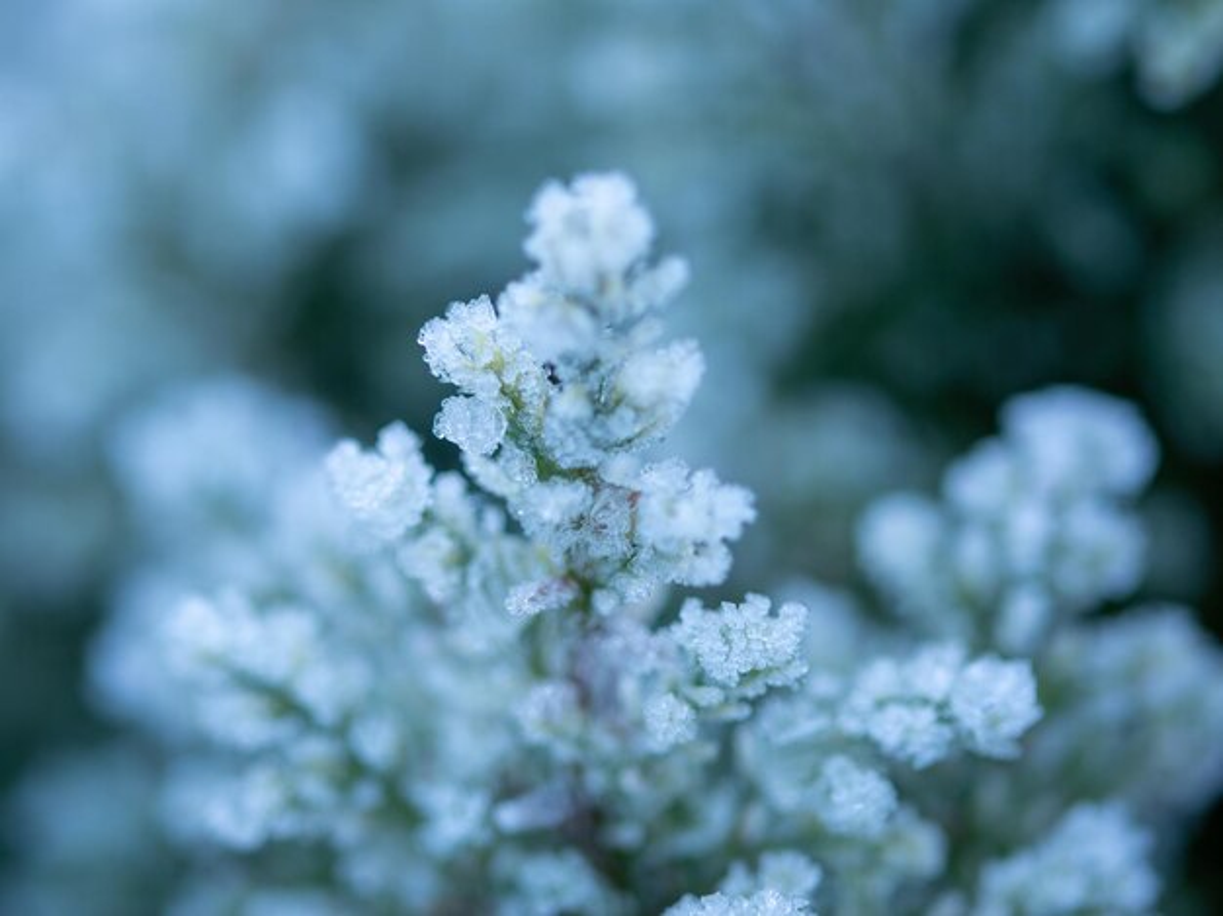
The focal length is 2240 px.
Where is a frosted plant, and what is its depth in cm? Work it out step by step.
Position in the image: (1020, 526)
Opposite edges: (899, 608), (1149, 436)
Size in the image = √((1149 - 899)² + (608 - 436)²) = 303 px
True size ≈ 2.3 cm
Distance from the camera = focal length · true size / size in the image = 2240 · 2.3 / 303 = 17.0 cm
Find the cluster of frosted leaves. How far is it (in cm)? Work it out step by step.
Position in the image: (585, 405)
Opposite edges: (542, 190), (628, 600)
Size in the image = √((628 - 542)² + (600 - 190)²) = 419 px
True size ≈ 2.4 cm
Distance from the camera = focal length · true size / size in the image = 2240 · 2.4 / 419 = 12.8 cm
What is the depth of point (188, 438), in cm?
20.7
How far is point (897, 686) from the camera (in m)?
0.142
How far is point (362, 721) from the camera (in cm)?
16.0
